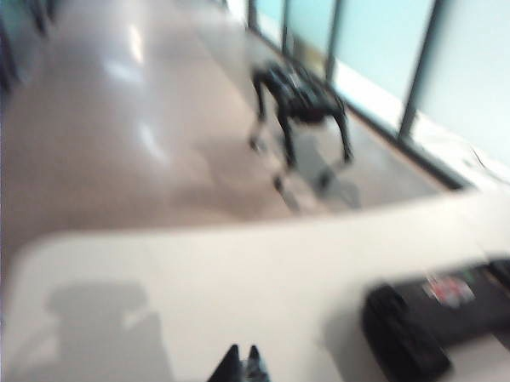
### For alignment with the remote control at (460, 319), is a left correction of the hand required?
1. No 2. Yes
1

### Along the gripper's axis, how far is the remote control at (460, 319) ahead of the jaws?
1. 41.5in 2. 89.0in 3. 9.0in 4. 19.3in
3

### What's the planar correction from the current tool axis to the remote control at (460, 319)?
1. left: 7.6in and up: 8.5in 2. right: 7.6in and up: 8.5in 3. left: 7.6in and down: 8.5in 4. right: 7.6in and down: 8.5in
4

